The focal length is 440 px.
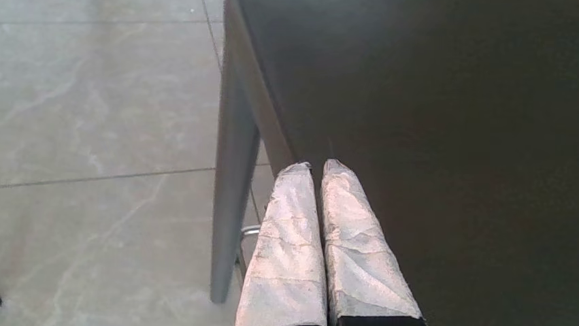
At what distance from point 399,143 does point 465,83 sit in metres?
0.088

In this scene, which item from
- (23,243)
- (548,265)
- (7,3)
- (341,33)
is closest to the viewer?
(548,265)

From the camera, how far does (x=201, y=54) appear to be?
125.6cm

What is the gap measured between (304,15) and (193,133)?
0.731m

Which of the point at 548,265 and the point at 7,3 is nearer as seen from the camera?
the point at 548,265

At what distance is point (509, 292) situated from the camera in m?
0.201

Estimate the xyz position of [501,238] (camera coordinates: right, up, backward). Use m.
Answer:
(0.105, -0.038, -0.221)

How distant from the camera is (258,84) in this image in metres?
0.288

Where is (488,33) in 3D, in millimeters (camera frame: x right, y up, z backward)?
(156, 102, -363)

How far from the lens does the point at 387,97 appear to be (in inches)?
11.14

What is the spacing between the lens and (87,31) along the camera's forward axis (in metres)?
1.284

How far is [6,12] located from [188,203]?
925 millimetres

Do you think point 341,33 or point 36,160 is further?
point 36,160

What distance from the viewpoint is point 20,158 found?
0.930 metres

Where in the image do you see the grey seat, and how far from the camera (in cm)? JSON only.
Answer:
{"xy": [484, 154], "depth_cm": 26.2}

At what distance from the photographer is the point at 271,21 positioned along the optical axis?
325mm

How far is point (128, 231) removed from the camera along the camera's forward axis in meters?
0.828

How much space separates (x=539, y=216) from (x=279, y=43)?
190mm
